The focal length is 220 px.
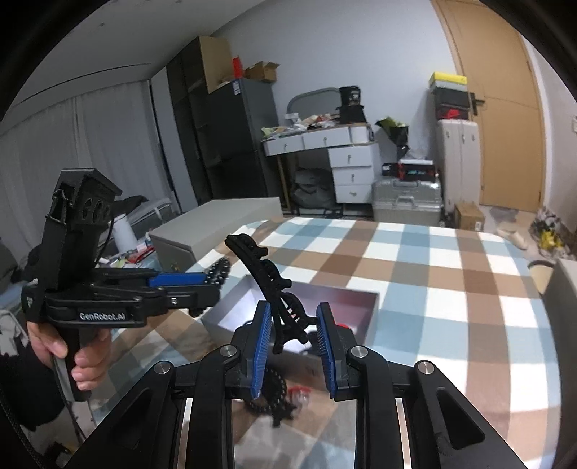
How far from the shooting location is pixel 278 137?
1750 millimetres

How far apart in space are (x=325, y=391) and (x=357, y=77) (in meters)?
2.204

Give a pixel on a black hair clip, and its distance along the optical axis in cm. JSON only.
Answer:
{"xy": [268, 281], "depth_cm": 13.8}

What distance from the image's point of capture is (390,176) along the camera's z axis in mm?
1343

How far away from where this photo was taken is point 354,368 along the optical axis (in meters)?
0.072

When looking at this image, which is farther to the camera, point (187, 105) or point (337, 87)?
point (187, 105)

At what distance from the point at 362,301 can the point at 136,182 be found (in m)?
3.603

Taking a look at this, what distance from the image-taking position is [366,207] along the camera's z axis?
5.639ft

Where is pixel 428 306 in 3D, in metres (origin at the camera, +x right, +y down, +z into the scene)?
(0.184, 0.077, 0.259)

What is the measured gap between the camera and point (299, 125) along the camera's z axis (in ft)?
5.390

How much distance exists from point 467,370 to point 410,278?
183 mm

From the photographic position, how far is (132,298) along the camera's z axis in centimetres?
10.8

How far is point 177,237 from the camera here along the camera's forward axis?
583 millimetres

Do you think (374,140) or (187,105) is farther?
(187,105)

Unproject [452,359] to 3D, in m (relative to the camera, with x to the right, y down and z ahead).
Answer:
(0.174, 0.121, 0.179)

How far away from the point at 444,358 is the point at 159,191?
3702mm

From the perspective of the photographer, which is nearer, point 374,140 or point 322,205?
point 374,140

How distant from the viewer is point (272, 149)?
184.3cm
